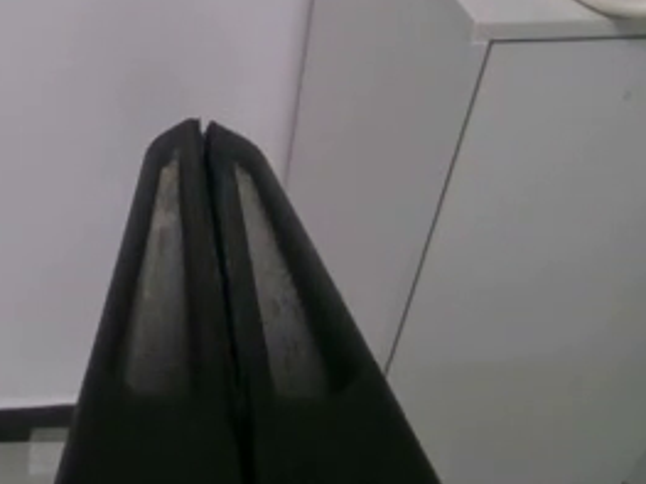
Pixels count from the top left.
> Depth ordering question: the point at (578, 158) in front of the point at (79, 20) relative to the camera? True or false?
true
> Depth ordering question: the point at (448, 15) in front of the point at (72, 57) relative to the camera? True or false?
true
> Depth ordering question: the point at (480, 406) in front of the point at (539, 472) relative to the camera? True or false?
true
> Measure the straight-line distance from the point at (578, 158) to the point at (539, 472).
around 36.4 cm
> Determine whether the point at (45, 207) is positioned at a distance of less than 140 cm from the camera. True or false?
true
